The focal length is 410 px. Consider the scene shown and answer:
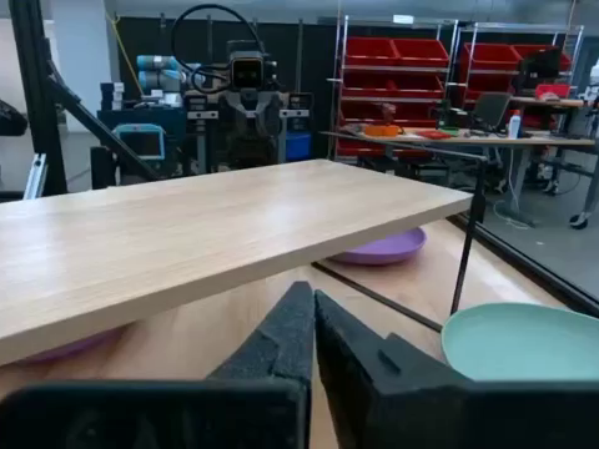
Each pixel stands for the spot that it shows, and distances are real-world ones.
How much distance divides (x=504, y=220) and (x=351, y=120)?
1.791 meters

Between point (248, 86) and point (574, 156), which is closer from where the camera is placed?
point (248, 86)

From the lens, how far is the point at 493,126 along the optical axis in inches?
137.75

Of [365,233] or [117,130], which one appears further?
[117,130]

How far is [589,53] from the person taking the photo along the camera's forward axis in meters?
4.569

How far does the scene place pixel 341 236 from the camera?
9.95 inches

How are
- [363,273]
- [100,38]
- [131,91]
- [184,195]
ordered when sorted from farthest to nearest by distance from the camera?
[100,38]
[131,91]
[363,273]
[184,195]

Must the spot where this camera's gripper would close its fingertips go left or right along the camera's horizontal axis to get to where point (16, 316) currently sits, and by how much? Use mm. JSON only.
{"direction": "left", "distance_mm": 115}

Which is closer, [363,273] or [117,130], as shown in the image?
[363,273]

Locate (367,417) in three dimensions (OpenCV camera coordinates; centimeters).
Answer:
(1.1, 3.1, 6.5)

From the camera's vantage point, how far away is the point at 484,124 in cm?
354.4

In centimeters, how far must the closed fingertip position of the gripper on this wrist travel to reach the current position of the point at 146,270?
11.6

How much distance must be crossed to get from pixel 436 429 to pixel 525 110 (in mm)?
4389

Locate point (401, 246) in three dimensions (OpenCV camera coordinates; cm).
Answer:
(14.3, 3.1, 58.7)

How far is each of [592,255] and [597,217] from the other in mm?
1008

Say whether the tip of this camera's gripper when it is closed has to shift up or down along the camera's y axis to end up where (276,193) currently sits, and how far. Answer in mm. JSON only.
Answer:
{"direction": "up", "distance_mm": 45}

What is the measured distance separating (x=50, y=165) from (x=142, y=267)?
2.002 feet

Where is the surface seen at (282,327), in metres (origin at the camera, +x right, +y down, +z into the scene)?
(-0.003, 0.020, 0.077)

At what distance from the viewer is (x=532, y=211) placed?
3683mm

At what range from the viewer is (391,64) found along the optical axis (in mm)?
3844

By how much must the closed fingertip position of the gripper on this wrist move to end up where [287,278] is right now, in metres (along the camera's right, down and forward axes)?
(-0.018, 0.049, 0.399)

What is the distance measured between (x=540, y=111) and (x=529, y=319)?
404.8cm

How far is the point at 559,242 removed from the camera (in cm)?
300.4

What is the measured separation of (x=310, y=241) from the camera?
0.241 meters

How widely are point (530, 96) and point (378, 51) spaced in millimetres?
1421

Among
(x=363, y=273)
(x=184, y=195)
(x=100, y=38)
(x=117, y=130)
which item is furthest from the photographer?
(x=100, y=38)

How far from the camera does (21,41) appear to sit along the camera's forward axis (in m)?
0.613
